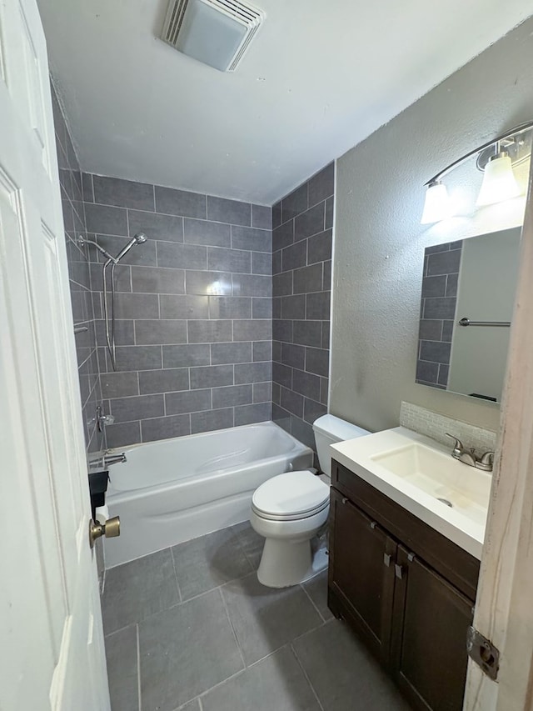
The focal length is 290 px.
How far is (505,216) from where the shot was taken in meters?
1.12

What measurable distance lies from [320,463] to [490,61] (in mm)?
2106

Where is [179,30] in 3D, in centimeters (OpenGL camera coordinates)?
(-31, 115, -103)

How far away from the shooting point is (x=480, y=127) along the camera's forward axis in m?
1.16

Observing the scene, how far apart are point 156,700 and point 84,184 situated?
9.29ft

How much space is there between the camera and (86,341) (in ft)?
5.64

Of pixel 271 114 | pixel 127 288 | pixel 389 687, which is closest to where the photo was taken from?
pixel 389 687

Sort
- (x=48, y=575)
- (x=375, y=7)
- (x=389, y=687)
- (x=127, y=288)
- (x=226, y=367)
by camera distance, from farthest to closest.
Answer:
(x=226, y=367) → (x=127, y=288) → (x=389, y=687) → (x=375, y=7) → (x=48, y=575)

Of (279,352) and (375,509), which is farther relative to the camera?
(279,352)

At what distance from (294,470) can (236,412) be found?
805 mm

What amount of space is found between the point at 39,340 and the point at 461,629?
1.32m

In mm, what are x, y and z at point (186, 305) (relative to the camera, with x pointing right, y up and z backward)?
(-674, 419, -2434)

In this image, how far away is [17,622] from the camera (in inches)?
11.9

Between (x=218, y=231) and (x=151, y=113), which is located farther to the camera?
(x=218, y=231)

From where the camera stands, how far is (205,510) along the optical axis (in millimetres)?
1984

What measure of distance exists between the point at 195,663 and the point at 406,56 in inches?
105

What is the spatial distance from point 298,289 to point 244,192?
903mm

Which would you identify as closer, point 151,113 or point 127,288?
point 151,113

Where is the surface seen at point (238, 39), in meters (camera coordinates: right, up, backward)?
(-0.10, 1.16, -1.06)

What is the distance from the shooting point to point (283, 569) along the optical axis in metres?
1.62

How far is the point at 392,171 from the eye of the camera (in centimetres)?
153

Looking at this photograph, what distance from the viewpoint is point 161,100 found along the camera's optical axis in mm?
1379

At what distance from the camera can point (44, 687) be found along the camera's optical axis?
0.35 metres
